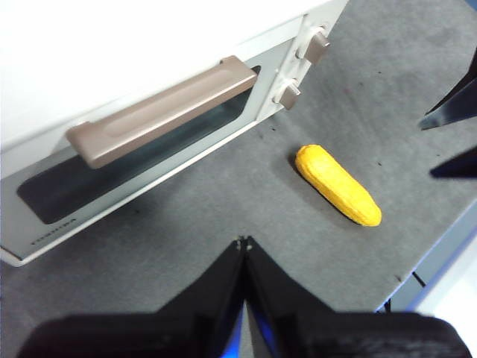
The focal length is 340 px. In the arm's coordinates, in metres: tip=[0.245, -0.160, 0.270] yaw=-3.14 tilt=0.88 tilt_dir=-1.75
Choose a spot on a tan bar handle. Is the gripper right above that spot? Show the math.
Tan bar handle: at (103, 141)
Where the gripper would land: (192, 329)
Offset right in the image ≈ -0.074 m
Offset up in the image ≈ 0.084 m
Image right, in the arm's axes = (cos(yaw), sin(yaw)) = (cos(-3.14), sin(-3.14)) = (-1.000, -0.002)
Image up, in the arm's axes = (-sin(yaw), cos(yaw)) = (0.002, -1.000)
Move = offset right * image right + offset up * image up = -0.074 * (-1.000, -0.002) + 0.084 * (0.002, -1.000) = (0.074, -0.084) m
Target = tip + move = (0.245, -0.160) + (0.074, -0.084) = (0.319, -0.244) m
Distance to move = sqrt(0.074^2 + (-0.084)^2) = 0.112 m
Lined up (within 0.02 m)? 0.112 >= 0.02, so no
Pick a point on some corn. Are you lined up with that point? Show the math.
Corn: at (317, 165)
Where the gripper would land: (192, 329)
Offset right in the image ≈ 0.142 m
Offset up in the image ≈ 0.192 m
Image right, in the arm's axes = (cos(yaw), sin(yaw)) = (cos(-3.14), sin(-3.14)) = (-1.000, -0.002)
Image up, in the arm's axes = (-sin(yaw), cos(yaw)) = (0.002, -1.000)
Move = offset right * image right + offset up * image up = 0.142 * (-1.000, -0.002) + 0.192 * (0.002, -1.000) = (-0.142, -0.192) m
Target = tip + move = (0.245, -0.160) + (-0.142, -0.192) = (0.103, -0.352) m
Distance to move = sqrt((-0.142)^2 + (-0.192)^2) = 0.239 m
Lined up (within 0.02 m)? 0.239 >= 0.02, so no
